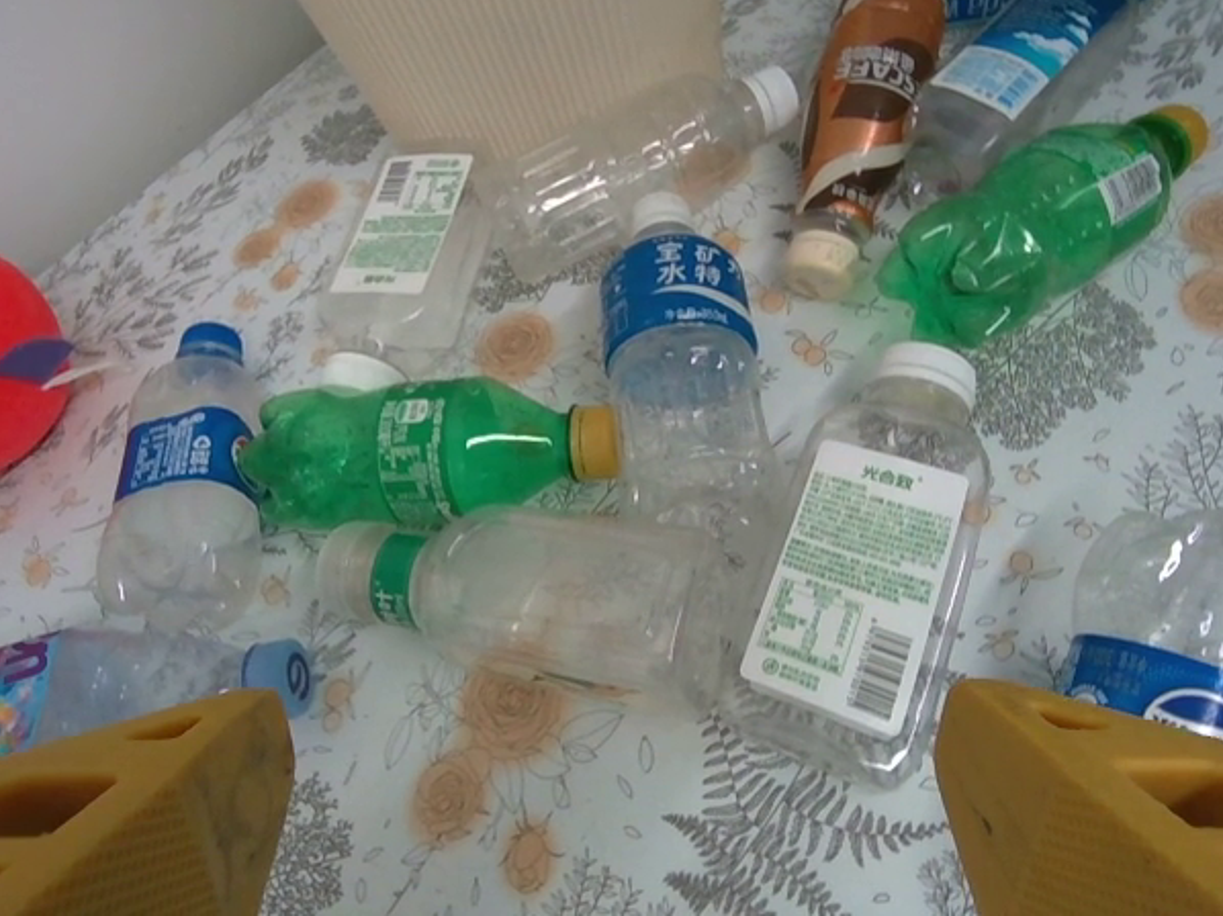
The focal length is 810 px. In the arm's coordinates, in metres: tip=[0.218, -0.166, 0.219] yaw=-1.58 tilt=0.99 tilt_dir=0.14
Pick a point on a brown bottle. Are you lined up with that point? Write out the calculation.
Brown bottle: at (872, 99)
Where the gripper would land if lowered vertically: (756, 834)
Gap right in the picture ≈ 0.087 m
Gap up in the picture ≈ 0.291 m
Picture right, in the arm's axes = (cos(yaw), sin(yaw)) = (cos(-1.58), sin(-1.58)) = (-0.009, -1.000)
Picture up, in the arm's axes = (-sin(yaw), cos(yaw)) = (1.000, -0.009)
Move = gap right * picture right + gap up * picture up = 0.087 * (-0.009, -1.000) + 0.291 * (1.000, -0.009) = (0.290, -0.090) m
Goal = tip + move = (0.218, -0.166) + (0.290, -0.090) = (0.508, -0.256) m
Distance to move = sqrt(0.290^2 + (-0.090)^2) = 0.304 m
Lined up (within 0.02 m)? 0.304 >= 0.02, so no
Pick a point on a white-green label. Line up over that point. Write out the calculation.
White-green label: at (862, 559)
Where the gripper would land if lowered vertically: (756, 834)
Gap right in the picture ≈ 0.047 m
Gap up in the picture ≈ 0.080 m
Picture right, in the arm's axes = (cos(yaw), sin(yaw)) = (cos(-1.58), sin(-1.58)) = (-0.009, -1.000)
Picture up, in the arm's axes = (-sin(yaw), cos(yaw)) = (1.000, -0.009)
Move = gap right * picture right + gap up * picture up = 0.047 * (-0.009, -1.000) + 0.080 * (1.000, -0.009) = (0.080, -0.048) m
Goal = tip + move = (0.218, -0.166) + (0.080, -0.048) = (0.298, -0.214) m
Distance to move = sqrt(0.080^2 + (-0.048)^2) = 0.093 m
Lined up already (within 0.02 m)? 0.093 >= 0.02, so no
